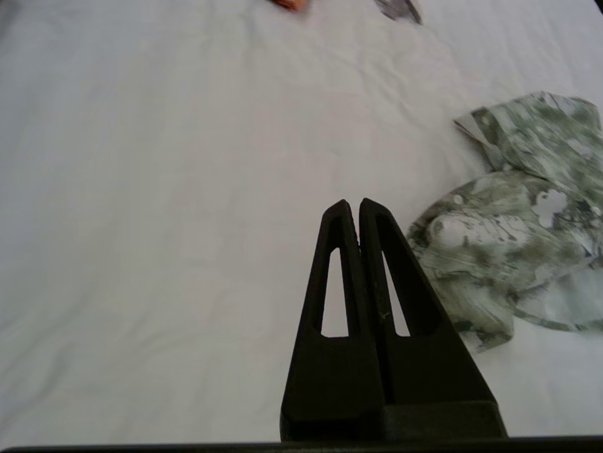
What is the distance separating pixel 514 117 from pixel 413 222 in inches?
10.80

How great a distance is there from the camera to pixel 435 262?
0.407 metres

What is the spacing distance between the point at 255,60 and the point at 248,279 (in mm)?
358

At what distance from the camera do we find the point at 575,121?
0.665m

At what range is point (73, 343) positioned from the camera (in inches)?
14.62

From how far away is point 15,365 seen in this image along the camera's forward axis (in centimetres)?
35.4

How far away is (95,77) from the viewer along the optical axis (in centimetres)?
55.2

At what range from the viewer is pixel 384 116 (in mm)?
625

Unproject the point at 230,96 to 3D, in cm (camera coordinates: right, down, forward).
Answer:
(-10.0, -18.3, 58.3)

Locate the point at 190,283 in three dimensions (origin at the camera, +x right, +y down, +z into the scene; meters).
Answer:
(-0.114, 0.059, 0.427)

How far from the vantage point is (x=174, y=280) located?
424 millimetres

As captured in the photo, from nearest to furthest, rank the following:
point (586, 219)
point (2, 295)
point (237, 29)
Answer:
point (2, 295), point (586, 219), point (237, 29)

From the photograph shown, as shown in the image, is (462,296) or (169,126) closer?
(462,296)

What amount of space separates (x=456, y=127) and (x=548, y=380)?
1.278 ft

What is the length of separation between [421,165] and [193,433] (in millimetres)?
450

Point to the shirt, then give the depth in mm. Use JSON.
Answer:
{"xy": [545, 214], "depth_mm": 487}

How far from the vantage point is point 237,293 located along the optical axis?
16.98 inches

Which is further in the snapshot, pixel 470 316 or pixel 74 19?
pixel 74 19
